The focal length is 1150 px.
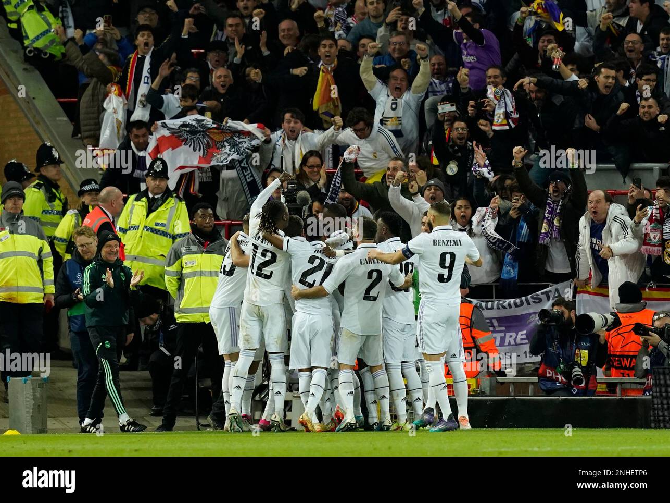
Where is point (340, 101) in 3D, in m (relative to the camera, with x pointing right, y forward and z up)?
(0.08, 16.58, 2.15)

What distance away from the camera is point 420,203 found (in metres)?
13.7

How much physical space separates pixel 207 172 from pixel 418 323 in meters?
6.18

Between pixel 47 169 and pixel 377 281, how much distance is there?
6.33 metres

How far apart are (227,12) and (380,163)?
16.2ft

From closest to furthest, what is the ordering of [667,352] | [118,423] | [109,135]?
[667,352] < [118,423] < [109,135]

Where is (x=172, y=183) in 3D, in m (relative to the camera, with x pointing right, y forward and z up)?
(-2.24, 15.88, 0.93)

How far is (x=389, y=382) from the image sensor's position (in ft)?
38.7

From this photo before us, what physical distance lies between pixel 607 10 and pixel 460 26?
2.61 metres

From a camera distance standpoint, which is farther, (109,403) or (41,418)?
(109,403)

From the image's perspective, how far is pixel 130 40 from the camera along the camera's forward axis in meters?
18.8

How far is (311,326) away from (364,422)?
1.33m

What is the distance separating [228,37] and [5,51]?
419 cm

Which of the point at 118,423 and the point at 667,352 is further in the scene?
the point at 118,423

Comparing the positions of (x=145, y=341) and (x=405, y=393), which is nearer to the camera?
(x=405, y=393)

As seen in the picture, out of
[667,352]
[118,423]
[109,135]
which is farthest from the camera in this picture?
[109,135]

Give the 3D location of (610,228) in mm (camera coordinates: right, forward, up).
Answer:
(3273, 13673, 272)

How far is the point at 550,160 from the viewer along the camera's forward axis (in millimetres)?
14876

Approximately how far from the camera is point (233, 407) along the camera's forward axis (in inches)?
440

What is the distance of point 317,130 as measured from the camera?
15.8m

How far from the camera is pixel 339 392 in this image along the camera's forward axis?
37.7 feet

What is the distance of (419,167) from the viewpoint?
14446 millimetres

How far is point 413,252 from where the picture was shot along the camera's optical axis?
10570 millimetres
